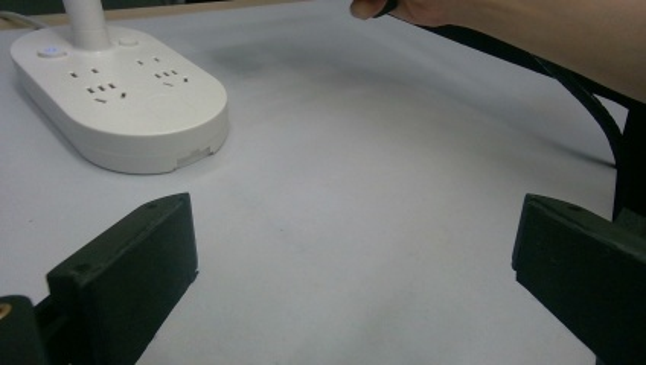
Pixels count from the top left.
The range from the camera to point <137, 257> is 67 millimeters.
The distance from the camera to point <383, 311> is 166 millimeters.
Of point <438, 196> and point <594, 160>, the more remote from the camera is point <594, 160>.
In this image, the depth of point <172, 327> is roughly 142 millimeters.
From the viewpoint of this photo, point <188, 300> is 152 millimeters away.
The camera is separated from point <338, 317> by 160 millimeters.
